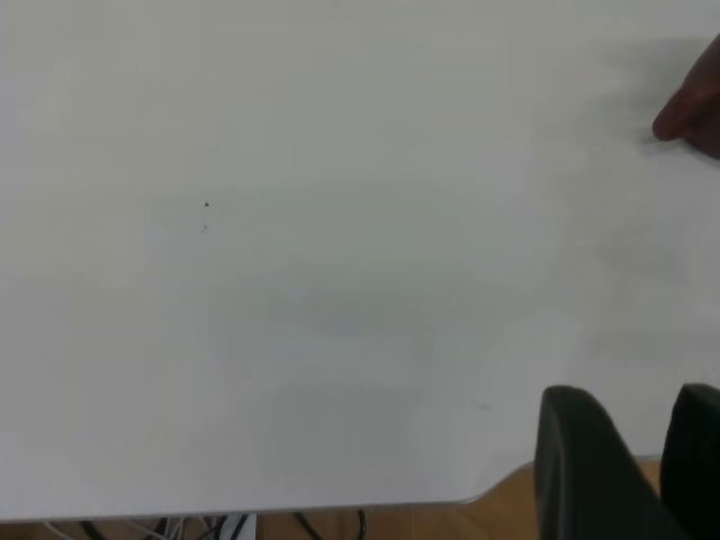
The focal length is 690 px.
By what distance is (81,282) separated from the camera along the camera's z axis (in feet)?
1.728

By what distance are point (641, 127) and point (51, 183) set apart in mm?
492

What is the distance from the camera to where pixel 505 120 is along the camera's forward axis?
59.0 centimetres

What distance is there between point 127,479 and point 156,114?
0.308m

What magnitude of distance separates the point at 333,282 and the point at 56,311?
0.676ft

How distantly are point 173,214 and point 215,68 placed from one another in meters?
0.154

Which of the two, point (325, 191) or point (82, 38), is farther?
point (82, 38)

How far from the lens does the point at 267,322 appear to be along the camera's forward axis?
51.1 cm

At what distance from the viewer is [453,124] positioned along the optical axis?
0.590 m

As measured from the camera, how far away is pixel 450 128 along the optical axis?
0.588 m

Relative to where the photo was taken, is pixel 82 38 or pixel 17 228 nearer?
pixel 17 228

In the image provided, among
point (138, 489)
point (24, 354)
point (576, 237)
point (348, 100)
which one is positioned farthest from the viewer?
point (348, 100)

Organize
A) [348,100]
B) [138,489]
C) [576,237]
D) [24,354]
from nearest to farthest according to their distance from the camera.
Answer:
[138,489] < [24,354] < [576,237] < [348,100]

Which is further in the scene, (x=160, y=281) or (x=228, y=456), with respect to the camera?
(x=160, y=281)

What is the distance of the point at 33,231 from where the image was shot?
0.547 meters

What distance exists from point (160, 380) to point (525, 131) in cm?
35.7

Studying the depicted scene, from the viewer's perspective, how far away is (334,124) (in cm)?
59.1

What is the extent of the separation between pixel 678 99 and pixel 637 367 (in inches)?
8.06

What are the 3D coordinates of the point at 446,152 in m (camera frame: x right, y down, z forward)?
(0.066, -0.105, 0.577)

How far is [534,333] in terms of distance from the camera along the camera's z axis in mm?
505

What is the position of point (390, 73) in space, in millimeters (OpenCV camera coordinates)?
(21, -182, 615)

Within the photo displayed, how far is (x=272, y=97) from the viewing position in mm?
605

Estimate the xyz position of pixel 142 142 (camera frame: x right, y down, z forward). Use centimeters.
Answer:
(-19.0, -11.5, 58.4)
